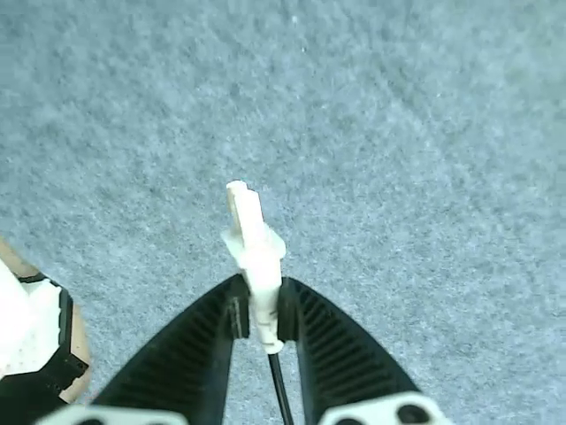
Depth estimate for the spot at x=245, y=355, please. roughly 0.245 m
Please tell me the depth of the spot at x=484, y=142 as seen from the camera. roughly 0.183 m
How far off is the spot at x=62, y=102 from whoever took this picture? roughly 0.186 m
Tell me the distance from the camera to the spot at x=84, y=26. roughly 0.171 m
How far does the camera sit from the spot at x=345, y=256? roughly 0.212 m
Identify the one closer to the camera: the spot at x=266, y=47 or the spot at x=181, y=362. the spot at x=181, y=362
For the log: distance between the spot at x=245, y=355 and the spot at x=484, y=142? roughly 0.178 m
